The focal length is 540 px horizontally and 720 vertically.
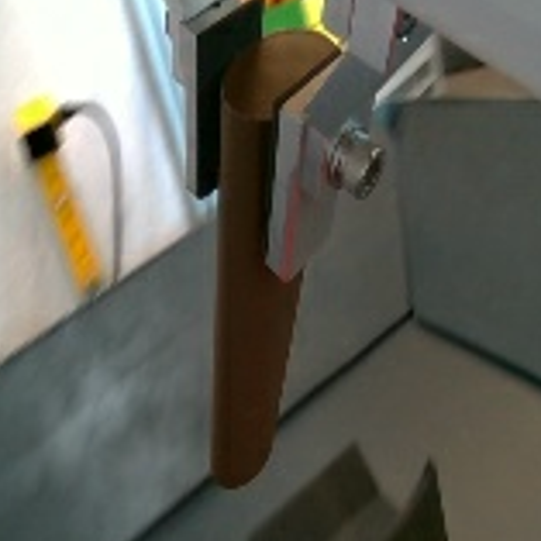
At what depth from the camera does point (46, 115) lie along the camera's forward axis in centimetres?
57.8

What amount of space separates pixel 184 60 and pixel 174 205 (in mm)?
627

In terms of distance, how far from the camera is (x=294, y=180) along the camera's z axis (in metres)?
0.114

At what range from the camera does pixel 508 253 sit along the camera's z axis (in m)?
0.578

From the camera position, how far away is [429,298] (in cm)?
65.1

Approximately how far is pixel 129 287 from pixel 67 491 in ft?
0.612

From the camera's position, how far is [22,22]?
62.5cm

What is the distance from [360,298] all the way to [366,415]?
13.2 centimetres

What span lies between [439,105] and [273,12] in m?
0.818

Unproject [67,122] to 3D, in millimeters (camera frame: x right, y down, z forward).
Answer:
(-255, -140, 665)

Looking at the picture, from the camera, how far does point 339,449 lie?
0.542 m

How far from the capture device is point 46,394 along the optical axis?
0.564 metres

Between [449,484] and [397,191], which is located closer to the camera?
[449,484]

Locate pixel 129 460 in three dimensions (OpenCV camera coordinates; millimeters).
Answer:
(-149, 150, 553)

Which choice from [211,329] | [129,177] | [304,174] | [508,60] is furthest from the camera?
[129,177]

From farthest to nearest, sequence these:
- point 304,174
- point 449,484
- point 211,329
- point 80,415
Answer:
point 211,329
point 80,415
point 449,484
point 304,174

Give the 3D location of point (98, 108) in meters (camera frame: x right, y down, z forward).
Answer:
(-0.220, -0.155, 0.680)

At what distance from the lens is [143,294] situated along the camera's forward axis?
62.4 cm

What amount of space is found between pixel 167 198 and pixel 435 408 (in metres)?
0.402

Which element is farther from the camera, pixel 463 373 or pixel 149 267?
pixel 149 267

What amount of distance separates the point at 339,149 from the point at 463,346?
53.2 centimetres

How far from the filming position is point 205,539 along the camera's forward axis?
1.670ft

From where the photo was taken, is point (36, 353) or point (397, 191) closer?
point (36, 353)
